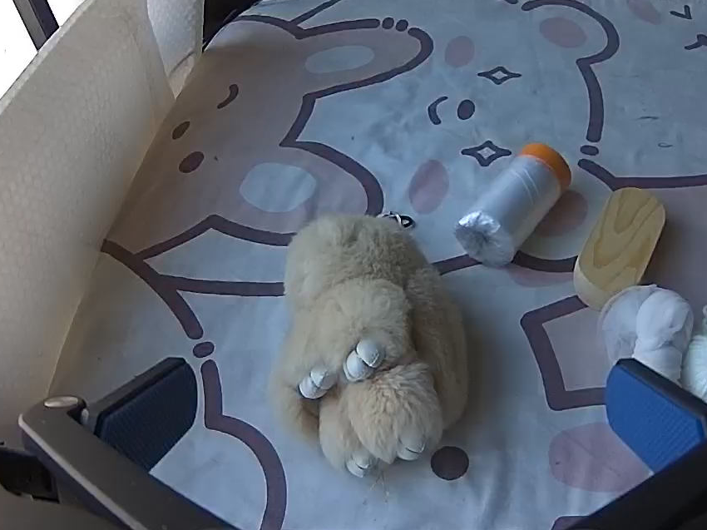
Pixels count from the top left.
(1) Compare the true physical dimensions of the beige plush toy and the wooden block at 612,260. Which is smaller?
Solution: wooden block
(2) Horizontal position check: is the bear-print cloth at 395,95 right or left of the orange cap at 538,151 in the image?
Solution: left
(3) Given the beige plush toy, is the bear-print cloth at 395,95 down or up from it in the picture?
Solution: up
(4) The location of the orange cap at 538,151: how do I move the wooden block at 612,260 there, using the camera's left/right, up/down and forward/back? I need it in cm. Use signs: + is right and up and forward.
Solution: -3.9, 7.3, 4.2
(5) is the beige plush toy closer to the camera than the bear-print cloth at 395,95 or farther? one word please
Solution: closer
